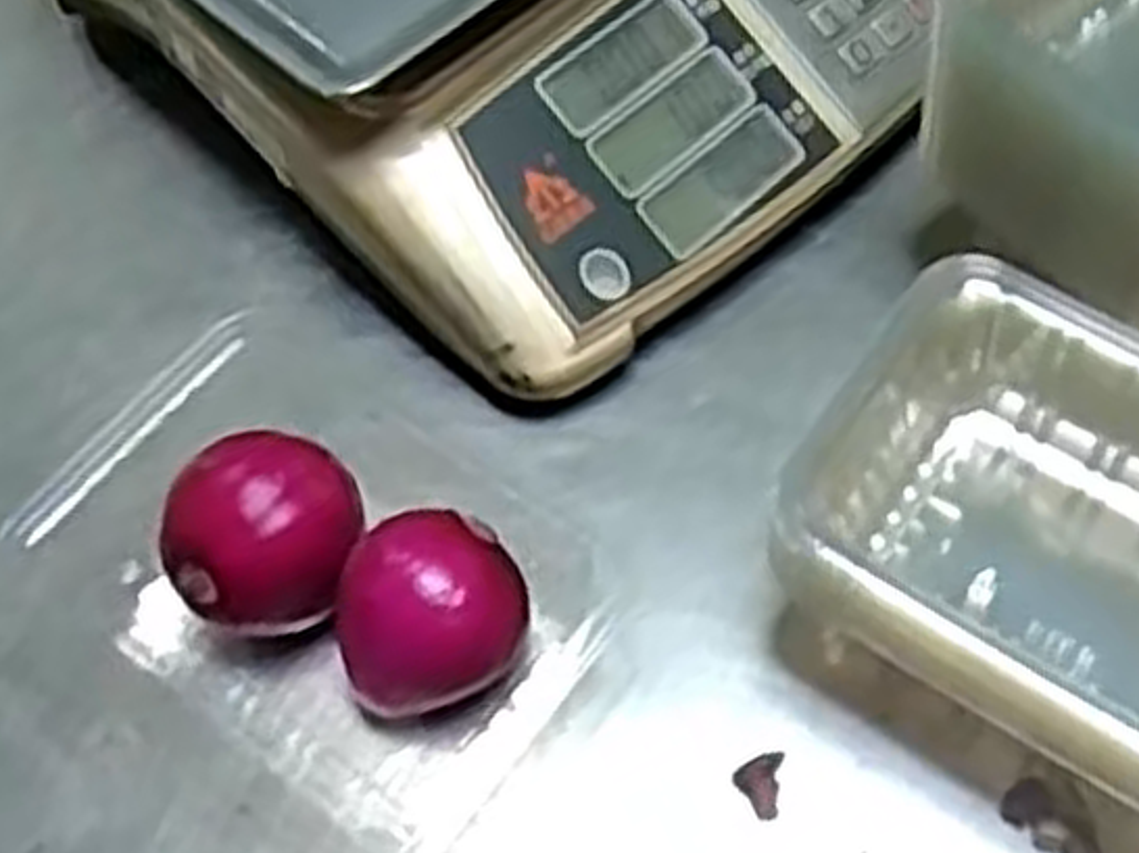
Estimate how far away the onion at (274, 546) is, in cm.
51.8
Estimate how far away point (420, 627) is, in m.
0.477
